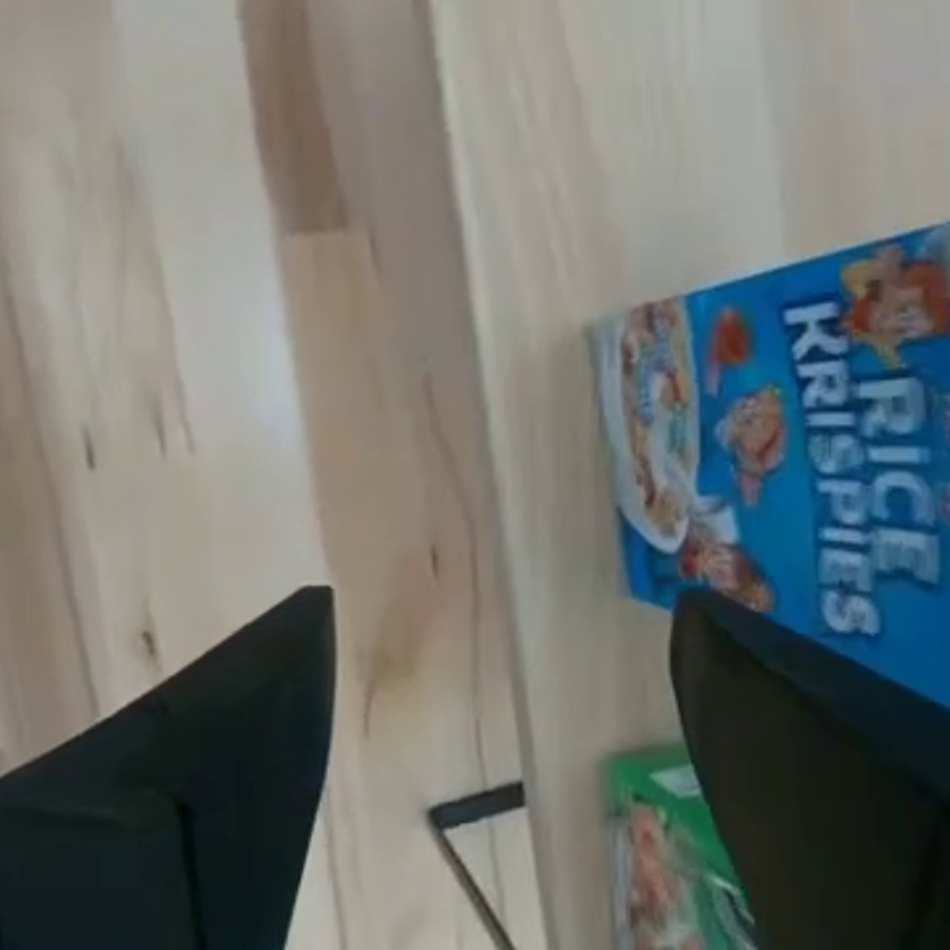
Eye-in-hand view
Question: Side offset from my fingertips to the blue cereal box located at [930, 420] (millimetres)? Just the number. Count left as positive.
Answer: -60

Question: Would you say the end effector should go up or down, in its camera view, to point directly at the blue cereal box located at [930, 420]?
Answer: up

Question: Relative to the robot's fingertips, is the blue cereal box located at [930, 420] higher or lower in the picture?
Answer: higher

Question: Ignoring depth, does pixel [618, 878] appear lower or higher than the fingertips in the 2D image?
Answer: lower

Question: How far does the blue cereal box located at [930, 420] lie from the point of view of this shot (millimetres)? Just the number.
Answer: 118

